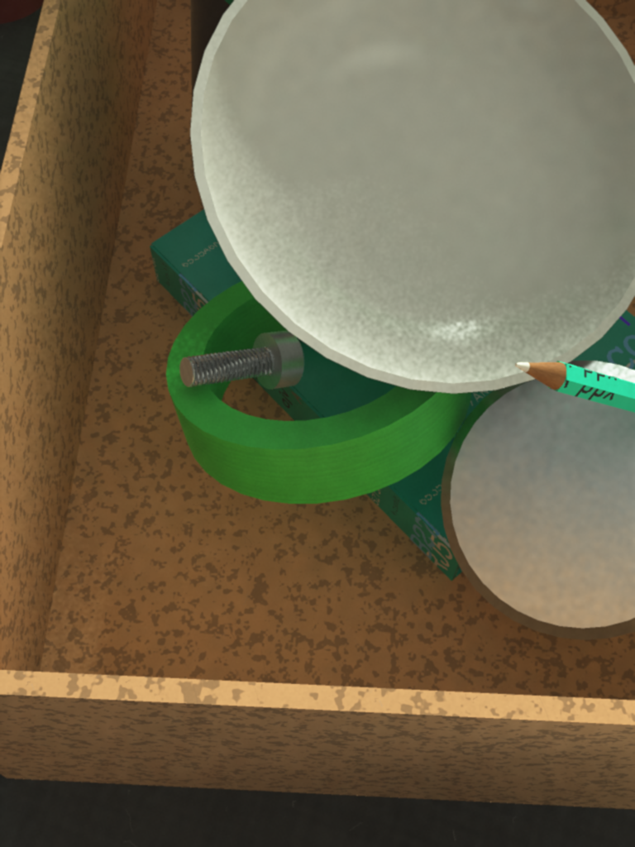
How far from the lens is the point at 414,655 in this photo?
1.173ft

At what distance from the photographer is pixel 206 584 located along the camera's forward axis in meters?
0.369

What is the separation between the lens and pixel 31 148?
0.319 meters

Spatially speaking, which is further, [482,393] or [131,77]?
[131,77]

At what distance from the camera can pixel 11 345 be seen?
30.7 centimetres

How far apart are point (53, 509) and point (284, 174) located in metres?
0.141

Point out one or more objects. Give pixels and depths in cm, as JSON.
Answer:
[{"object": "bowl", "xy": [423, 179], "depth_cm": 34.1}]

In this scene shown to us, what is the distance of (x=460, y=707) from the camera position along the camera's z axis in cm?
23.3

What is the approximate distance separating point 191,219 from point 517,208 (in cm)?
13.9

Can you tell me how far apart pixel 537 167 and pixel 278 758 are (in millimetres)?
209

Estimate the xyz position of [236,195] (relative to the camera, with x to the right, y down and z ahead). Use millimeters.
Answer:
(-24, -69, 312)

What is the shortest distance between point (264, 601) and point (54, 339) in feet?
0.386

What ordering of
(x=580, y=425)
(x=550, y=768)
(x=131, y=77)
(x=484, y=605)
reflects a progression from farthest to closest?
(x=131, y=77), (x=484, y=605), (x=580, y=425), (x=550, y=768)

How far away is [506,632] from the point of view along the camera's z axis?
36.2 centimetres

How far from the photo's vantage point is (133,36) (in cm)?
46.1

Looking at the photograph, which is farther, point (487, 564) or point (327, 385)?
point (327, 385)

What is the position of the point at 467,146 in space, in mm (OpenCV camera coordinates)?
(51, -93, 346)

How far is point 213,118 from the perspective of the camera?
0.306 m
